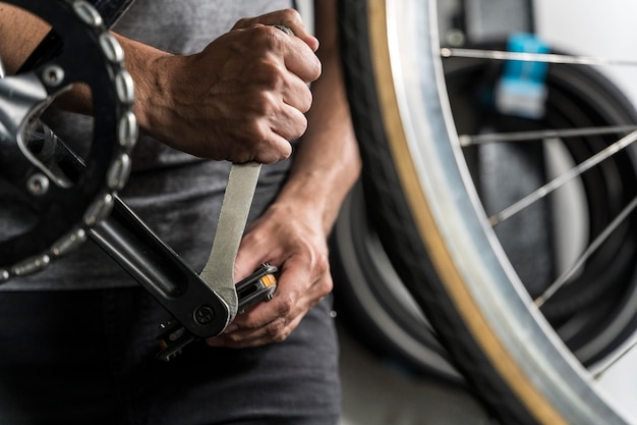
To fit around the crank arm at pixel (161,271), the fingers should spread 0.1 ft.
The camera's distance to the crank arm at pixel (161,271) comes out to 3.2 ft.
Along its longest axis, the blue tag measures 0.4 ft.
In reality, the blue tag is 0.2 ft wide.
